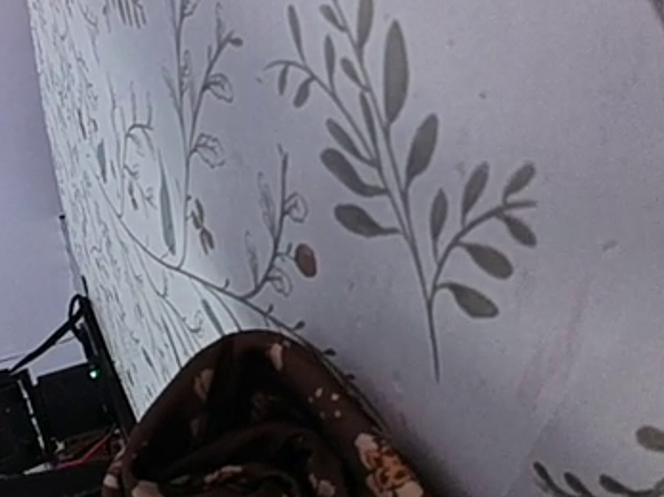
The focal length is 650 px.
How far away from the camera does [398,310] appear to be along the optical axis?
8.4cm

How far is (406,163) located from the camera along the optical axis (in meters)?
0.073

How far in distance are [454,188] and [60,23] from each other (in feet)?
0.997

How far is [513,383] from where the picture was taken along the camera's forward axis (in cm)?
6.6

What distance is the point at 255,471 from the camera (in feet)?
0.323

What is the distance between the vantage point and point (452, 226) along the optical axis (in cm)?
6.9

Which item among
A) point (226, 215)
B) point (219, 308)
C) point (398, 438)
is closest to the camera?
point (398, 438)

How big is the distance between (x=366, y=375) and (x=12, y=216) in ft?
2.089

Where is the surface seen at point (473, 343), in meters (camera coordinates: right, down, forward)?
(0.016, 0.010, 0.071)

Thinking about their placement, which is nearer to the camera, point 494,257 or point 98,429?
point 494,257

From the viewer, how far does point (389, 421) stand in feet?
0.310

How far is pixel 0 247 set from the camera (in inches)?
25.33

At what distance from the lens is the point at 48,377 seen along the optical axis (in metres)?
0.518

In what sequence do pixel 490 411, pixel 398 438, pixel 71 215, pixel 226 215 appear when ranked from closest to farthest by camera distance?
pixel 490 411 < pixel 398 438 < pixel 226 215 < pixel 71 215

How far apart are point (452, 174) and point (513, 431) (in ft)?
0.094

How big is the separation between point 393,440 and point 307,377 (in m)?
0.016

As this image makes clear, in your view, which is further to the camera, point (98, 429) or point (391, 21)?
point (98, 429)

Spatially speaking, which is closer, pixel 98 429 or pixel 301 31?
pixel 301 31

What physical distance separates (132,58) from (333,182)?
0.114 metres

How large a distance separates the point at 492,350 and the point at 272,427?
0.047 m

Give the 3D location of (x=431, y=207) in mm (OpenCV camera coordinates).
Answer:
(11, -4, 72)

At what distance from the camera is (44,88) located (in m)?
0.482

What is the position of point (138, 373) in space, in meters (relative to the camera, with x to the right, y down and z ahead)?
(-0.115, 0.076, 0.376)
